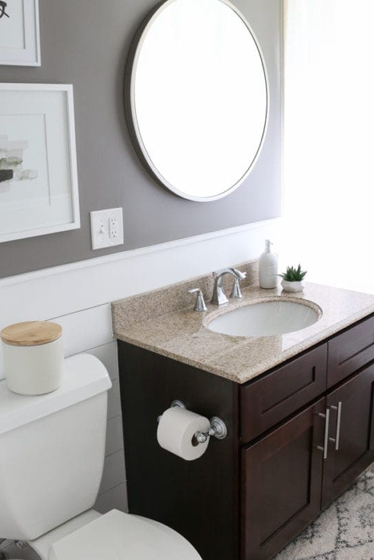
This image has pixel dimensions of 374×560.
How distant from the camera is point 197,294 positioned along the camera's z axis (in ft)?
7.20

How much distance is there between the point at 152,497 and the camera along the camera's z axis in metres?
2.05

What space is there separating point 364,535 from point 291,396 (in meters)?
0.71

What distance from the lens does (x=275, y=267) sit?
238 cm

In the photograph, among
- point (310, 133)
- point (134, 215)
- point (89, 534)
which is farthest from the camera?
point (310, 133)

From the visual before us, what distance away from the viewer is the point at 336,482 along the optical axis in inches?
87.4

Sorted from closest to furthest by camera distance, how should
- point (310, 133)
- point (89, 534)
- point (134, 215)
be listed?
point (89, 534)
point (134, 215)
point (310, 133)

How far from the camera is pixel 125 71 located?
187 centimetres

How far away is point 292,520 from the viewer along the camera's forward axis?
2015 mm

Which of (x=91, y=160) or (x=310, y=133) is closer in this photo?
(x=91, y=160)

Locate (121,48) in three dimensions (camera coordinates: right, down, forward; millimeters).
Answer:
(-204, -718, 1852)

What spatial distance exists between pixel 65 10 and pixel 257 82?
0.91 metres

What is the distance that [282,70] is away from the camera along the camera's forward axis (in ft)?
8.12

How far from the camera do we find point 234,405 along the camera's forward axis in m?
1.69

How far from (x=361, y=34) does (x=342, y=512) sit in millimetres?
1809

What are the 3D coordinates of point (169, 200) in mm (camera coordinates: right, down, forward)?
(-60, -278, 2104)

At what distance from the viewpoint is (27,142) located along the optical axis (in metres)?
1.67

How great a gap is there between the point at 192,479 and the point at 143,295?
0.61 metres

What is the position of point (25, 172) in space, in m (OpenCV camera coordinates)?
(-0.45, -0.30, 1.68)

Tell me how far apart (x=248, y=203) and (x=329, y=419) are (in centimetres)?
90

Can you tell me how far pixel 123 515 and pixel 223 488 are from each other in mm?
296

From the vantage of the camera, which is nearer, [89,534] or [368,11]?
[89,534]

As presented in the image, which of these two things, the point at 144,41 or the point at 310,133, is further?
the point at 310,133
